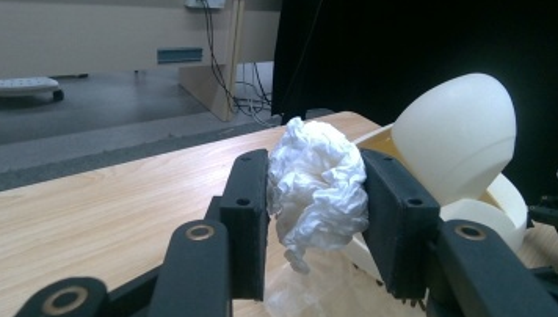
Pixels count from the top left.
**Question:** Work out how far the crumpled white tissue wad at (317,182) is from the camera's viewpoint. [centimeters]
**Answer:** I'd estimate 9.5 centimeters.

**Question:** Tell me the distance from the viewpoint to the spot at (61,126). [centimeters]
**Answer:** That's 155.5 centimeters.

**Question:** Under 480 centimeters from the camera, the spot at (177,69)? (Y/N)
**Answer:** Y.

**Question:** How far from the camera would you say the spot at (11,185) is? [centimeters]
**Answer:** Maybe 119.5 centimeters.

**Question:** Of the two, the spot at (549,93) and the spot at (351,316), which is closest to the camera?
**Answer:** It looks like the spot at (351,316) is nearer.

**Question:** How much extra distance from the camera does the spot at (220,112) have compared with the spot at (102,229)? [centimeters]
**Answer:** It's 154.8 centimeters deeper.

